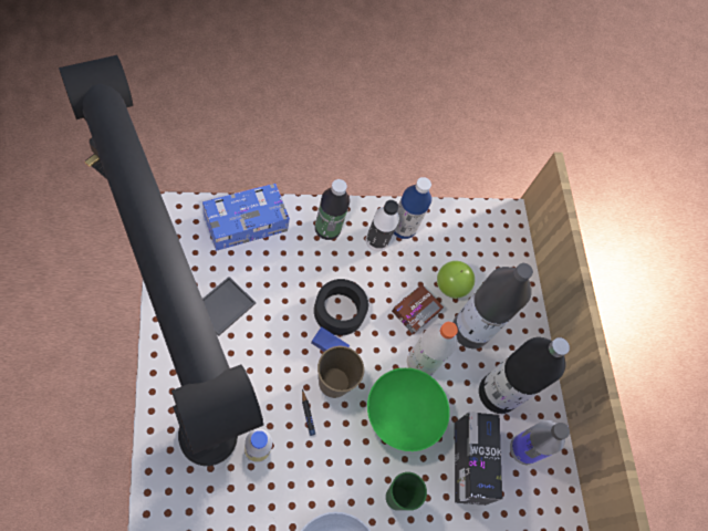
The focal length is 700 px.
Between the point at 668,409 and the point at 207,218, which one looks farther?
the point at 668,409

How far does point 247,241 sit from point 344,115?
1154 millimetres

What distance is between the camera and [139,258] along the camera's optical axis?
0.961 metres

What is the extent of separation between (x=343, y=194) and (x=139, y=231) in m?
0.542

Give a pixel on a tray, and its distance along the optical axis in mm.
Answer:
(227, 304), 1464 mm

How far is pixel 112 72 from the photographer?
1099 millimetres

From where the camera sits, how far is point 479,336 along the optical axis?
4.748ft

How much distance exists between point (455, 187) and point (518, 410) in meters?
1.182

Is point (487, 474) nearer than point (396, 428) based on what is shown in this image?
Yes

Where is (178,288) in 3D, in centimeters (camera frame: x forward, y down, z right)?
(92.8, 3.0, -23.1)

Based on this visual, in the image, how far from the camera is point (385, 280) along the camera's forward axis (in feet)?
5.086

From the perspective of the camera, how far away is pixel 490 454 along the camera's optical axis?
4.337 feet

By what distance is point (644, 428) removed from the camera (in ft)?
7.304

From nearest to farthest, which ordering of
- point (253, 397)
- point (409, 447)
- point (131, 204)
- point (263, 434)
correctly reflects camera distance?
point (253, 397), point (131, 204), point (263, 434), point (409, 447)

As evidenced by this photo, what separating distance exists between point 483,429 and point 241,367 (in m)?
0.628

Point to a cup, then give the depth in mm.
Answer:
(406, 492), 1360 mm

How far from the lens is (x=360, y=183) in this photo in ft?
8.019

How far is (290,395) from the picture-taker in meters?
1.408

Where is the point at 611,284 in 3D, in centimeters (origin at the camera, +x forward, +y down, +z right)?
(243.3, 6.7, 88.9)

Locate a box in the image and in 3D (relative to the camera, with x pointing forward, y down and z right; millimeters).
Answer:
(417, 309), at (1504, 93, 136)
